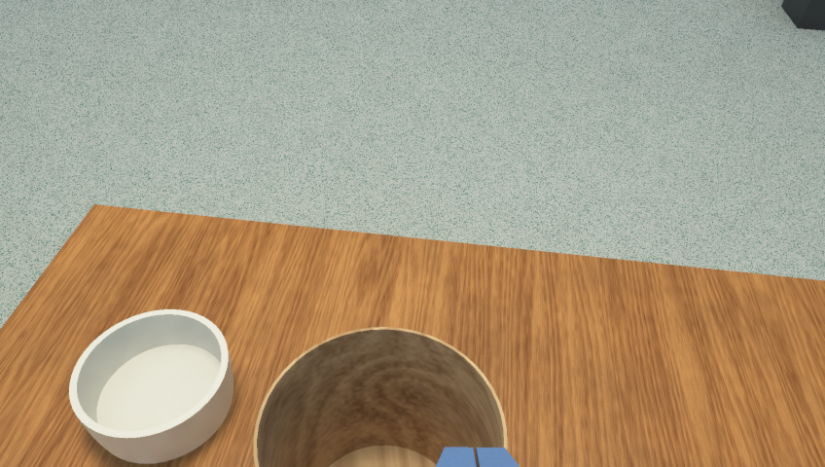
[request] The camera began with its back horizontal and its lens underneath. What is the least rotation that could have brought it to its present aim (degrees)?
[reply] 46
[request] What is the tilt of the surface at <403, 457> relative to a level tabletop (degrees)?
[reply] 0
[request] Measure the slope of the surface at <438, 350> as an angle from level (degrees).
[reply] 89
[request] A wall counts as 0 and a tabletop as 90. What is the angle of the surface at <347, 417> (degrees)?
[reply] 6
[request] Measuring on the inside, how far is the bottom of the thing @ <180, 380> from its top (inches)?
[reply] 1
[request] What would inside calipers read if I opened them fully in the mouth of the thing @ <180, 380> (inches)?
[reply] 3
